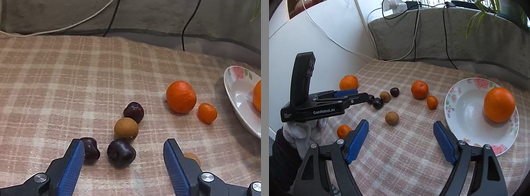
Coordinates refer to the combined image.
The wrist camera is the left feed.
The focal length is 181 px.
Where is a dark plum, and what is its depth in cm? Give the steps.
Location: (121, 153)
Edge pixels: (108, 158), (133, 147)
Apparent size = sqrt((133 - 108)^2 + (158 - 147)^2) = 27 px
Real size ≈ 2.6 cm
Depth = focal length * real size / apparent size = 181 * 2.6 / 27 = 17.4 cm
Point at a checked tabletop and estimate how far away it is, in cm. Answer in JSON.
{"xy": [39, 65], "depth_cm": 23.3}
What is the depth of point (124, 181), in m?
0.157
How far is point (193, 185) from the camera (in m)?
0.070
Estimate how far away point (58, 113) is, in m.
0.191
